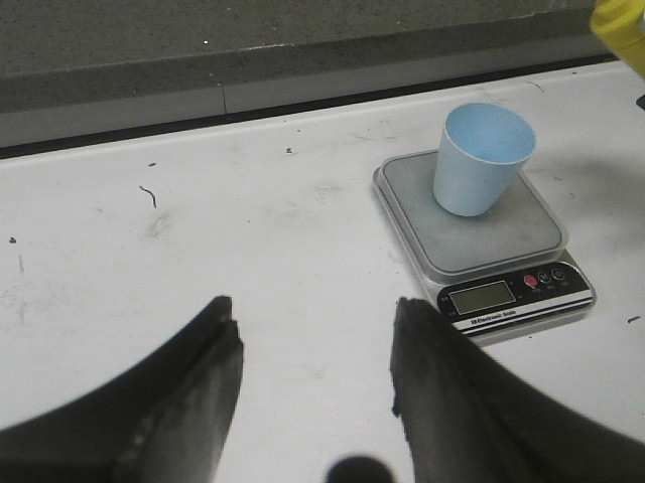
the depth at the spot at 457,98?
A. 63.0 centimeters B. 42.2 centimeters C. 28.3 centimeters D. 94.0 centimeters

A

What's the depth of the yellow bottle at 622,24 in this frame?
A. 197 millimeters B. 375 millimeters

B

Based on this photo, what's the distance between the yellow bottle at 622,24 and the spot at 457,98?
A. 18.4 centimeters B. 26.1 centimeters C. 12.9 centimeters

B

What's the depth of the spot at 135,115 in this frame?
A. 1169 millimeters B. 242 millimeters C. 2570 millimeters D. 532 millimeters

D

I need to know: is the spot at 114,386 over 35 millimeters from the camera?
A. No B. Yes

B

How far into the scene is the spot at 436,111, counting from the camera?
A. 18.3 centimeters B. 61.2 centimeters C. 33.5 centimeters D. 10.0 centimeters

B

